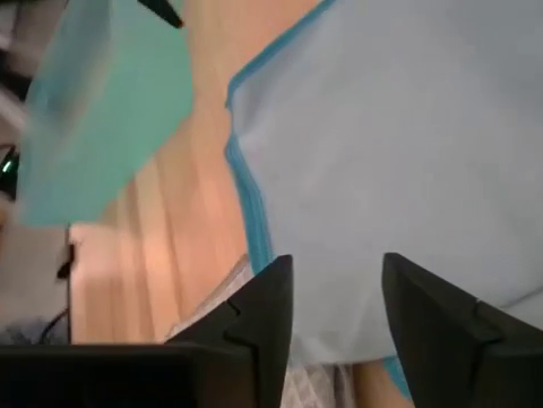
Q: Could you estimate how far pixel (x=536, y=71) is from the camera? Answer in cm. Just the number.
A: 12.2
Q: Could you estimate how far pixel (x=458, y=357) is from the camera? Answer in cm. Just the number.
A: 6.1
Q: Could you estimate how far pixel (x=506, y=132) is from the camera? Answer in cm. Just the number.
A: 12.8
Q: Could you estimate how far pixel (x=385, y=229) is from the camera? Answer in cm. Just the number.
A: 15.7
Q: Could you estimate how far pixel (x=438, y=370) is from the camera? Answer in cm. Just the number.
A: 6.8
Q: Could you estimate how far pixel (x=102, y=330) is from the camera? Answer in cm. Just the number.
A: 36.7
Q: the depth at pixel (x=115, y=152)? Answer in cm. Just the number.
A: 34.6
Q: Distance between pixel (x=506, y=132) and pixel (x=385, y=229) please
Answer in cm. Just the number.
A: 6.0
